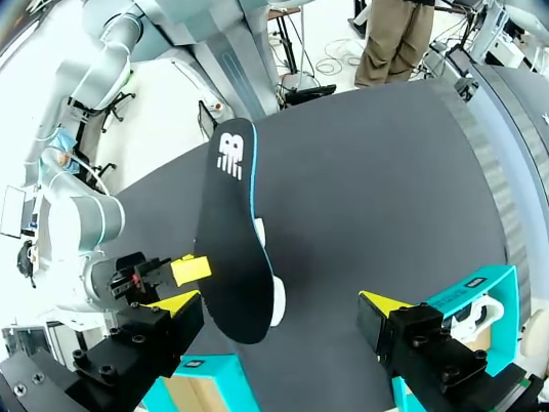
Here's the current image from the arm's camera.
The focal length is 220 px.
How much distance lies between the surface at (447, 224) and the surface at (143, 81), point to point?
343.5 centimetres.

Measure how far the surface at (450, 206) and the surface at (305, 50) are from each other.
193.0 centimetres.

Judging by depth only, is the surface at (422, 254) nearer to the viewer than the surface at (305, 50)?
Yes.

Looking at this photo, what's the depth of the surface at (143, 81)?
225.5 centimetres.

Depth reading at the surface at (289, 187)?
57.3 centimetres.

Checking: how far is the surface at (461, 179) from my camera right now?
45.4 centimetres.

